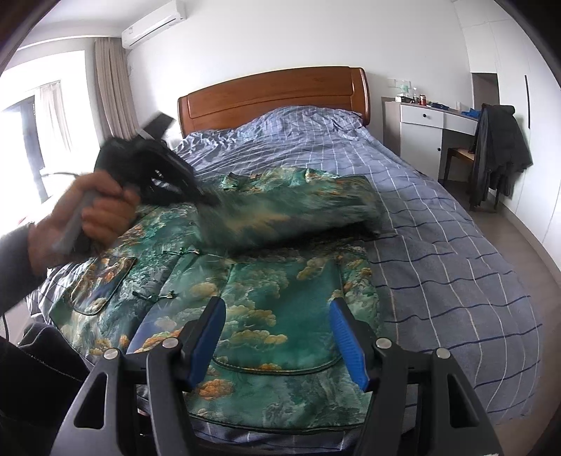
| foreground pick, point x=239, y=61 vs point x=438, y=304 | Point x=438, y=304. |
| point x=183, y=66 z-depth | 153.6 centimeters. |
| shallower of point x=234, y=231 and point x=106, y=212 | Point x=106, y=212. |
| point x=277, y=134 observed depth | 135.9 centimeters. |
